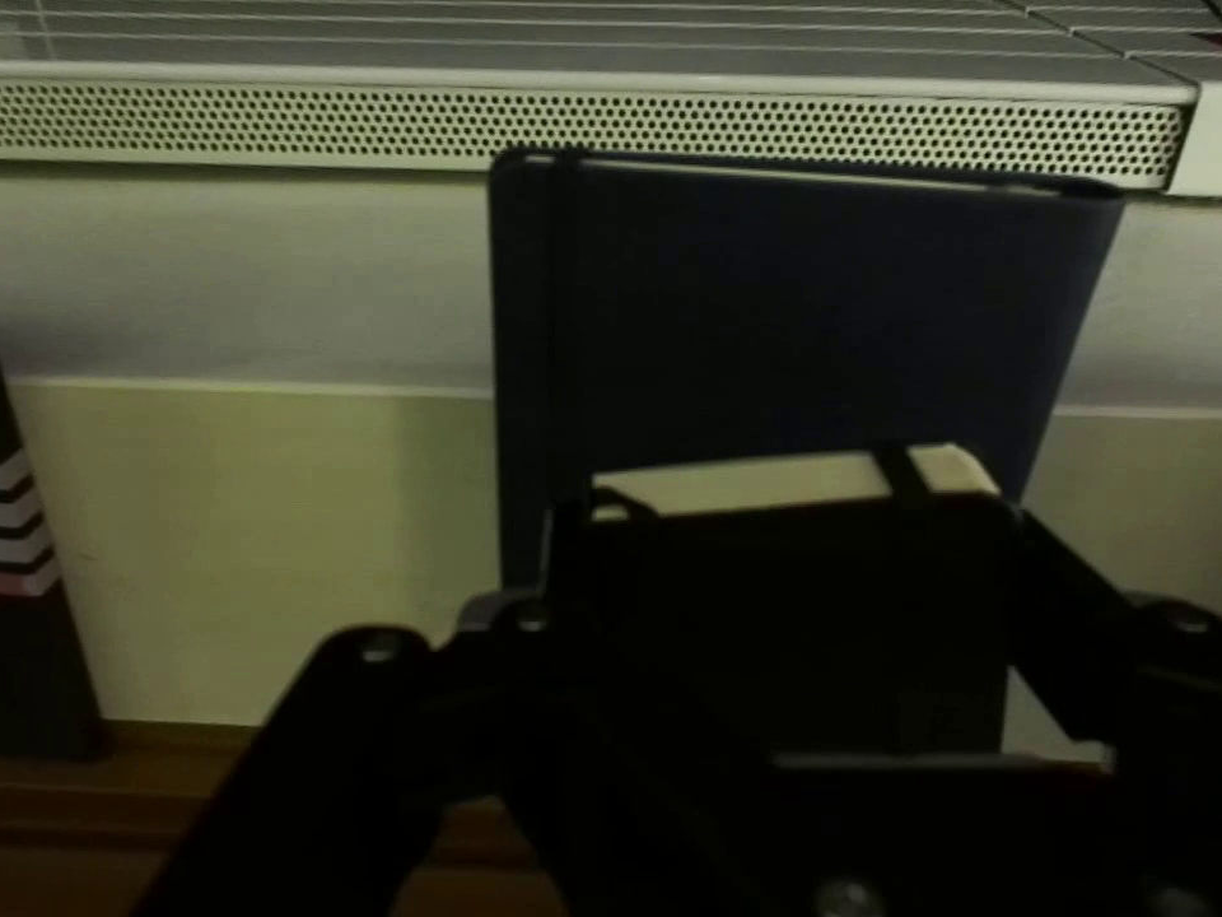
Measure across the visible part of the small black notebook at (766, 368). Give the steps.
Real span ≈ 13.9 cm
Edges: (495, 368), (1064, 368)
Span in the image = 1064 - 495 = 569 px
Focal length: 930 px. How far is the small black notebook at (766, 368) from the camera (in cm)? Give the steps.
Depth = focal length · real span / span in the image = 930 · 13.9 / 569 = 22.7 cm
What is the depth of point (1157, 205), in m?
0.41
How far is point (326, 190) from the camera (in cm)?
41.6
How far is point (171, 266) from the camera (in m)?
0.33
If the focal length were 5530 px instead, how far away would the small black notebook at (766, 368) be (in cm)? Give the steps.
Depth = focal length · real span / span in the image = 5530 · 13.9 / 569 = 135.1 cm
